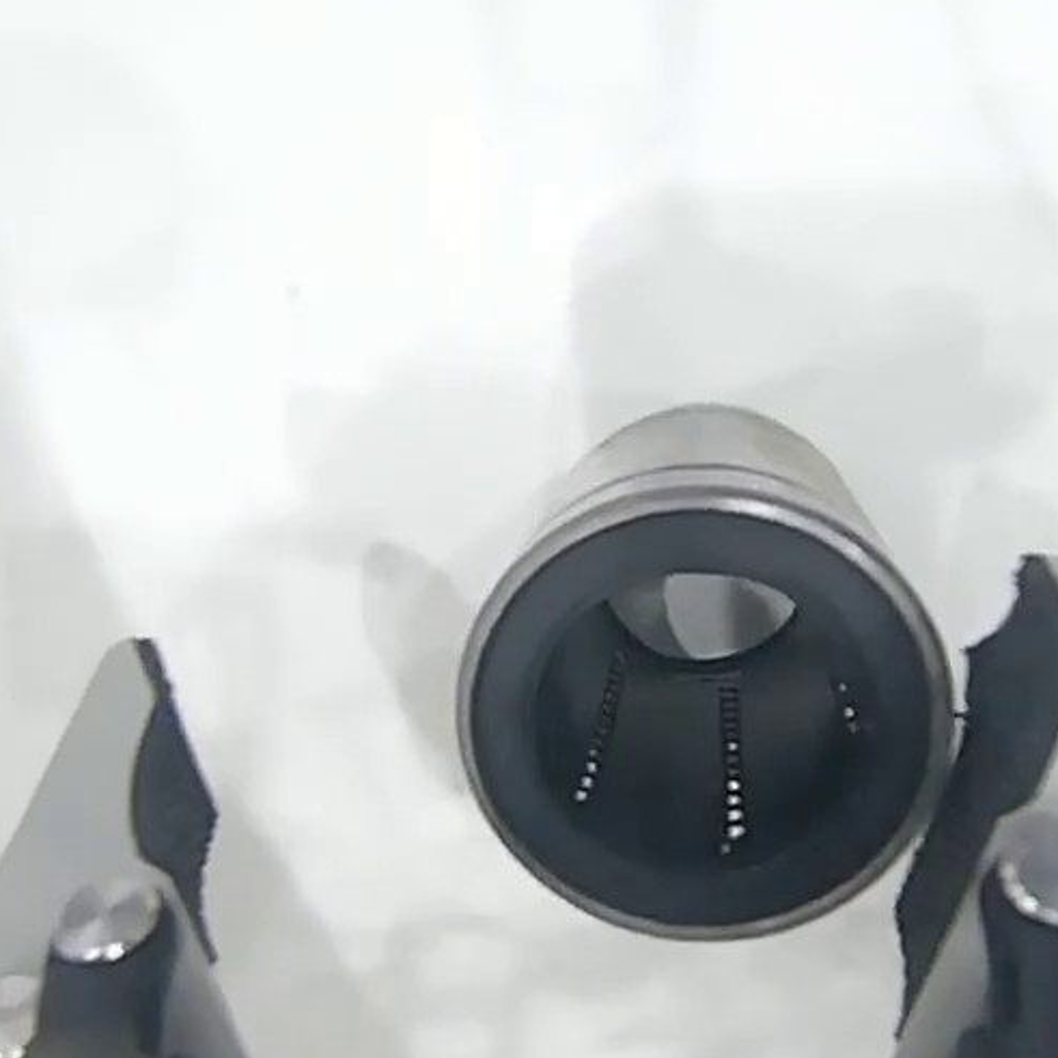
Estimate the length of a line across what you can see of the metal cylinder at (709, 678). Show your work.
Physical span ≈ 4.9 cm
Edge pixels: (490, 818), (892, 563)
Span in the image = √((892 − 490)² + (818 − 563)²) = 476 px
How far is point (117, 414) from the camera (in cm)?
17.6
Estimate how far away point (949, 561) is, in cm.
16.6
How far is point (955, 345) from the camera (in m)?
0.155
